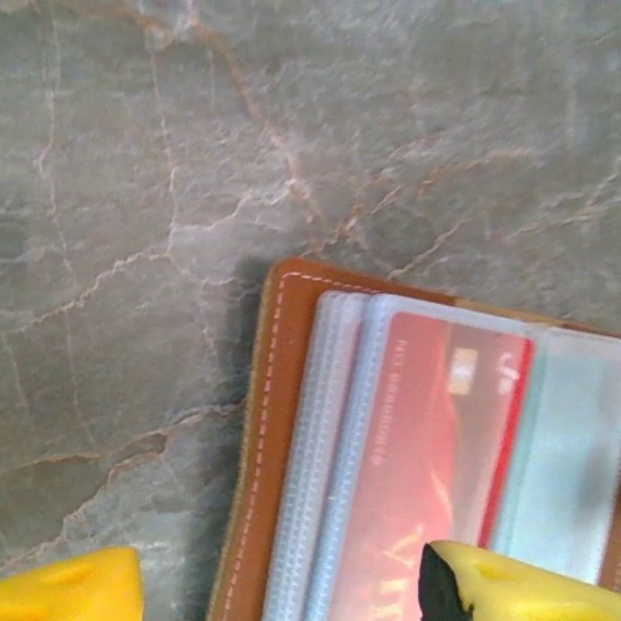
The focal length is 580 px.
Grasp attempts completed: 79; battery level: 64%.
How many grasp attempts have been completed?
79 grasp attempts.
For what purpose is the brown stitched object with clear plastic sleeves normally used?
It is normally used to store and carry cards in an organised manner.
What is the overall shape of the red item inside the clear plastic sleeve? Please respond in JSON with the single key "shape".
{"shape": "rectangle"}
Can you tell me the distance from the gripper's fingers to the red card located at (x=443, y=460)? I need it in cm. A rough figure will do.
I'd put it at 6 cm.
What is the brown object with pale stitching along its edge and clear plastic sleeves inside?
It is a card holder.
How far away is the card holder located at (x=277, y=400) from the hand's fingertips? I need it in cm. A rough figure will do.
Close to 4 cm.
